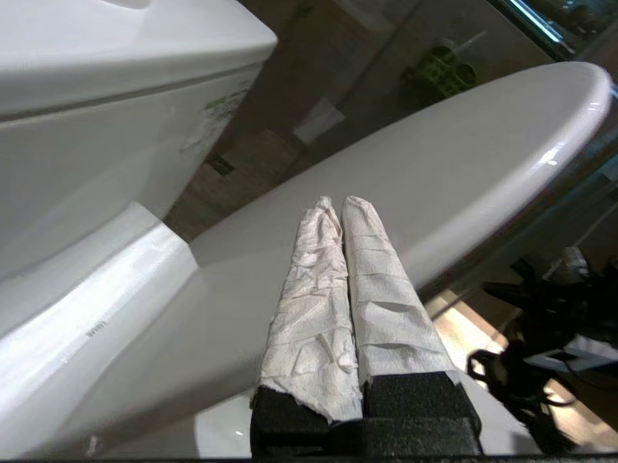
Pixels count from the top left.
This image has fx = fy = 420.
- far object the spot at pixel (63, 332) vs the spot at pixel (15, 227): The spot at pixel (63, 332)
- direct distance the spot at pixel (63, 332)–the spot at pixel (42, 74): 30.5 cm
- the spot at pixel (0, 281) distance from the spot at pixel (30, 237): 4.7 cm
